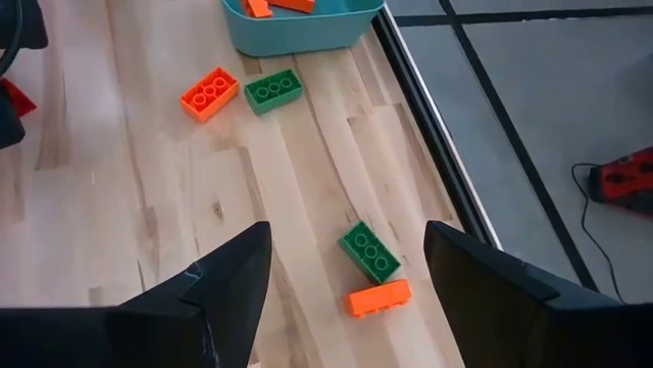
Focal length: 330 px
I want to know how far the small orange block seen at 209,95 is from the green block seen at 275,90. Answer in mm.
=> Straight line: 78 mm.
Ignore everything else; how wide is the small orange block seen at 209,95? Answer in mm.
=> 38 mm, roughly.
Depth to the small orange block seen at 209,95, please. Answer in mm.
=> Roughly 375 mm.
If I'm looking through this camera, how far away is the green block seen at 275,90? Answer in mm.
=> It's about 404 mm away.
